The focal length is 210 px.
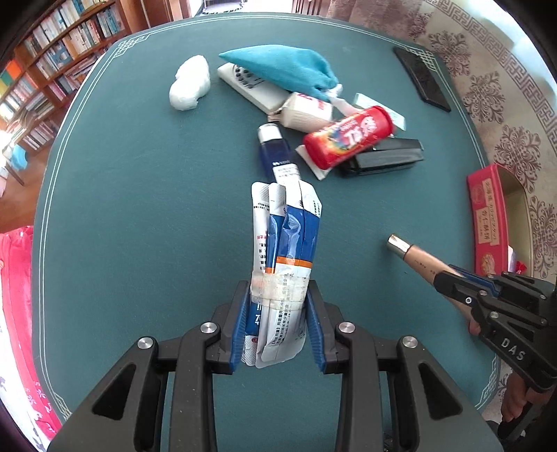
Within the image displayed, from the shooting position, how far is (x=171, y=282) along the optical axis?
0.714 ft

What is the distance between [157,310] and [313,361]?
0.618 feet

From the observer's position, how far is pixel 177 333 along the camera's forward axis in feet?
0.68

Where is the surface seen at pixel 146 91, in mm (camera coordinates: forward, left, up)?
(265, 224, 245)

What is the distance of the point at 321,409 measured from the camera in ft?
0.65

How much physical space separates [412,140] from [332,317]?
301 millimetres

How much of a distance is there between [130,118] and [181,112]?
9.8cm

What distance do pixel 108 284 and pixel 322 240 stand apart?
0.27 metres

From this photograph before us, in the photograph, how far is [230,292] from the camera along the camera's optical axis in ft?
0.73

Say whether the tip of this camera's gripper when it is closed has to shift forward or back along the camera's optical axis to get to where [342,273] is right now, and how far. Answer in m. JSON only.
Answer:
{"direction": "forward", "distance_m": 0.104}

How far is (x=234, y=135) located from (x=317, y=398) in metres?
0.35

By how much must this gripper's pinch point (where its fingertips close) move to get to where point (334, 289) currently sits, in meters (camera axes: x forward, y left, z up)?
(0.099, -0.067, -0.030)

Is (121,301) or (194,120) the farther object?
(194,120)

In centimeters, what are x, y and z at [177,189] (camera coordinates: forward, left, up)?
(23.8, 11.9, 5.2)

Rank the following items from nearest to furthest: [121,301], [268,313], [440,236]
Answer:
[268,313]
[121,301]
[440,236]

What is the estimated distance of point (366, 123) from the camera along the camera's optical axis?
0.21m

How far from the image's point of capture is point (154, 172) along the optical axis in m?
0.24

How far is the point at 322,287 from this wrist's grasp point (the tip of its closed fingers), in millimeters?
115

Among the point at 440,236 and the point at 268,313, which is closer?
the point at 268,313

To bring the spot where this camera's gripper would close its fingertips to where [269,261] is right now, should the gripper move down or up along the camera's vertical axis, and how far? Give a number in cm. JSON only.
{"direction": "up", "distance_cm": 2.3}

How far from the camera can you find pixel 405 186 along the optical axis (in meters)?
0.26

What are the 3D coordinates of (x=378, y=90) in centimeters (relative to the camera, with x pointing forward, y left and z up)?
(29.1, -18.5, 25.3)

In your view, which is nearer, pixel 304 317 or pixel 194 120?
pixel 304 317

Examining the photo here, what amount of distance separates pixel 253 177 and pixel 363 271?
0.17 meters

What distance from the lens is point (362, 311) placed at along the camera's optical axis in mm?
227

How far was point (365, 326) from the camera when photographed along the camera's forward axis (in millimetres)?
224

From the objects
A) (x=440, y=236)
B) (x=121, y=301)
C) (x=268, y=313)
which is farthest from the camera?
(x=440, y=236)
